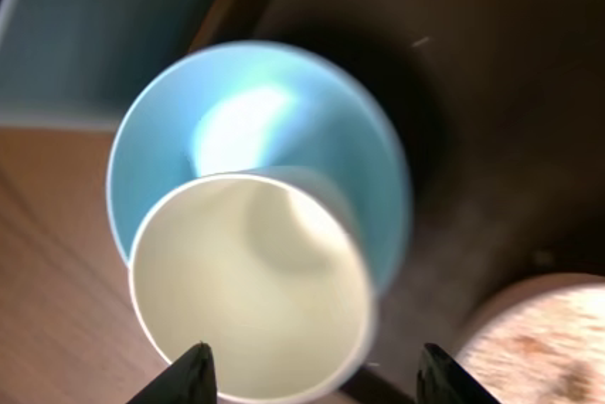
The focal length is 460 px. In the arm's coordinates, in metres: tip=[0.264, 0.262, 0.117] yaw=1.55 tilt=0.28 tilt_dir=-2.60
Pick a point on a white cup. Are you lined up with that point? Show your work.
White cup: at (291, 261)
Where the gripper would land: (353, 237)
Gap right in the image ≈ -0.028 m
Gap up in the image ≈ -0.010 m
Image right, in the arm's axes = (cos(yaw), sin(yaw)) = (cos(1.55), sin(1.55)) = (0.021, 1.000)
Image up, in the arm's axes = (-sin(yaw), cos(yaw)) = (-1.000, 0.021)
Move = gap right × image right + gap up × image up = -0.028 × (0.021, 1.000) + (-0.010) × (-1.000, 0.021) = (0.009, -0.028) m
Goal = tip + move = (0.264, 0.262) + (0.009, -0.028) = (0.273, 0.234) m
Length of the move = √(0.009² + (-0.028)²) = 0.029 m
Lined up (within 0.02 m)? 0.029 ≥ 0.02, so no
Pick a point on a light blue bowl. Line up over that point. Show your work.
Light blue bowl: at (252, 105)
Where the gripper would land: (353, 237)
Gap right in the image ≈ -0.046 m
Gap up in the image ≈ 0.061 m
Image right, in the arm's axes = (cos(yaw), sin(yaw)) = (cos(1.55), sin(1.55)) = (0.021, 1.000)
Image up, in the arm's axes = (-sin(yaw), cos(yaw)) = (-1.000, 0.021)
Move = gap right × image right + gap up × image up = -0.046 × (0.021, 1.000) + 0.061 × (-1.000, 0.021) = (-0.062, -0.045) m
Goal = tip + move = (0.264, 0.262) + (-0.062, -0.045) = (0.202, 0.217) m
Length of the move = √((-0.062)² + (-0.045)²) = 0.077 m
Lined up to begin with (within 0.02 m)? 0.077 ≥ 0.02, so no
